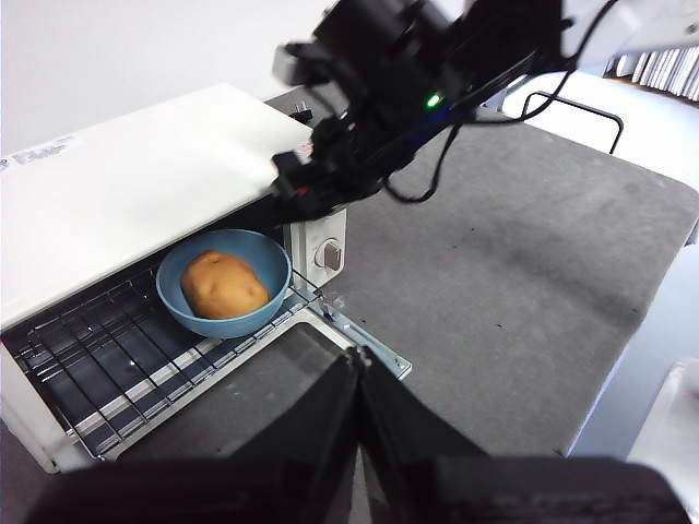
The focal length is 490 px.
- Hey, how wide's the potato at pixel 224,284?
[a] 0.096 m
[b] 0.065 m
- b
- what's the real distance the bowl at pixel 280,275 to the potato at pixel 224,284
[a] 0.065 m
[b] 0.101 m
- a
